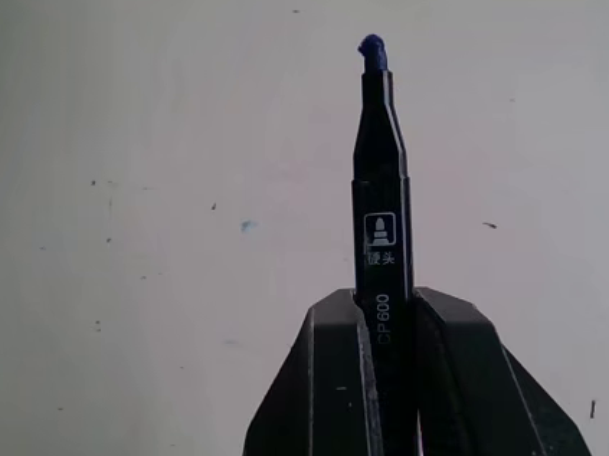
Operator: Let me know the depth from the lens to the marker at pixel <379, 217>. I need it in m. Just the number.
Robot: 0.098
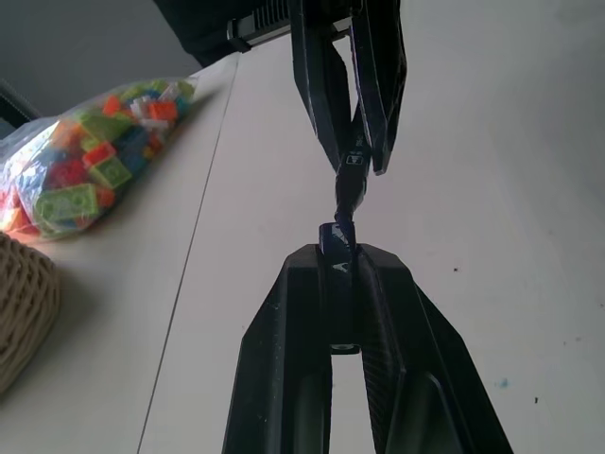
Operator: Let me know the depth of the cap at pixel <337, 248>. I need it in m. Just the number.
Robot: 0.094
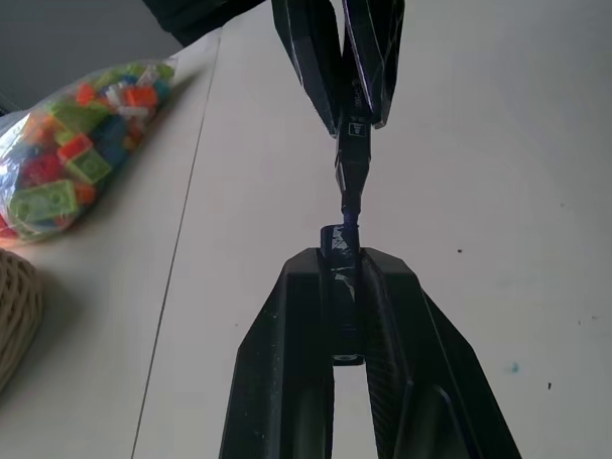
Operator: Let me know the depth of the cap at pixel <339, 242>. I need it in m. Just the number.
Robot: 0.097
